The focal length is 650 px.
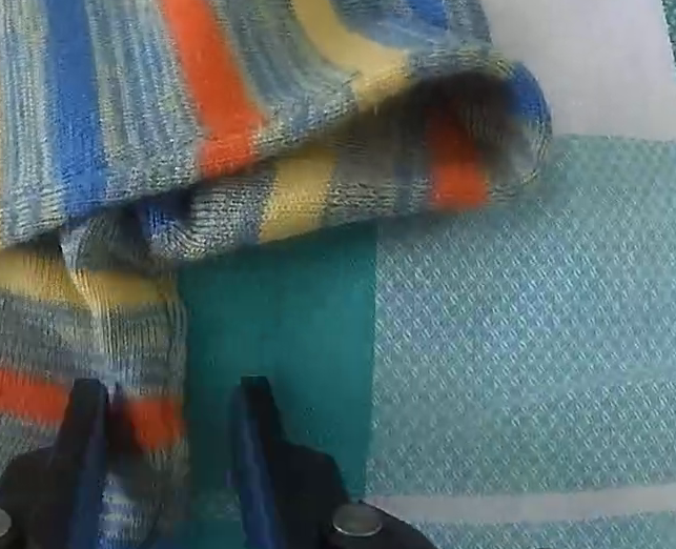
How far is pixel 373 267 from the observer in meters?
0.12

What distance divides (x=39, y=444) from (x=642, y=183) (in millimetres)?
125

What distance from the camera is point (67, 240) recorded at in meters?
0.11

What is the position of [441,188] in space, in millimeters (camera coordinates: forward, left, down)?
(110, -18, -14)

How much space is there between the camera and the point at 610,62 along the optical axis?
12.7 cm

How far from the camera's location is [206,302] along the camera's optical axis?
11.5 cm

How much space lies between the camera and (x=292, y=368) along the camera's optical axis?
112 millimetres

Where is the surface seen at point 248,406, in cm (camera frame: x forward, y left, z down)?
(10.3, 1.4, 2.1)

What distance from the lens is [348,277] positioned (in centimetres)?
11.6

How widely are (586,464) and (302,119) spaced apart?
0.08 meters

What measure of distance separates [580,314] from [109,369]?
85 mm

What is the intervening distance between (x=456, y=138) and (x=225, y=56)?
4.2 cm

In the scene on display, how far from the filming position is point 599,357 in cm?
11.1

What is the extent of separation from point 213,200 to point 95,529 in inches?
2.21

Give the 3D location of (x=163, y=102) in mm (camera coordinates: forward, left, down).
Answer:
(105, 29, -30)

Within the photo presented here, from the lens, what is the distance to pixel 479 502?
0.344 ft

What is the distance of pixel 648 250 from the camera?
116 mm

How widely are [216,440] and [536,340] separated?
5.9 centimetres
